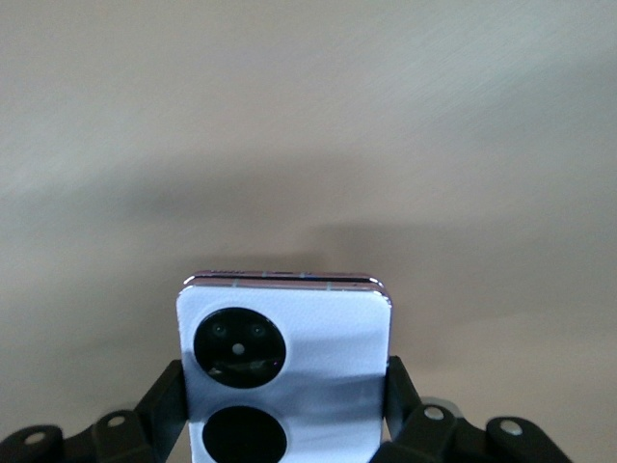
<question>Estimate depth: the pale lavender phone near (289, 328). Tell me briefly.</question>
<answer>The camera sees the pale lavender phone near (289, 328) at a depth of 12.3 cm.</answer>
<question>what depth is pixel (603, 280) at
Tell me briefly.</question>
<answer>From the viewpoint of this photo, pixel (603, 280) is 19.4 cm away.</answer>
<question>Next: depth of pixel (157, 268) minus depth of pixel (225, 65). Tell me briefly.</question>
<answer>Seen from the camera, pixel (157, 268) lies further off than pixel (225, 65) by about 2.7 cm.</answer>
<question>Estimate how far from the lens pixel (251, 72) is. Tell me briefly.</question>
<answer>The camera sees pixel (251, 72) at a depth of 17.6 cm.</answer>
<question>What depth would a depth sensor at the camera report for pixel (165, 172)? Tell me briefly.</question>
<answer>The z-distance from the camera to pixel (165, 172) is 19.0 cm.</answer>
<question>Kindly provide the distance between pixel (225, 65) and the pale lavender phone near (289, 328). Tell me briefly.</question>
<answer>The Euclidean distance from pixel (225, 65) to the pale lavender phone near (289, 328) measures 12.7 cm.</answer>
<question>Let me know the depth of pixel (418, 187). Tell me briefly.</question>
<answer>In this image, the depth of pixel (418, 187) is roughly 18.6 cm.</answer>
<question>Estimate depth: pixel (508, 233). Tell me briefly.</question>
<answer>Looking through the camera, pixel (508, 233) is about 19.0 cm away.</answer>
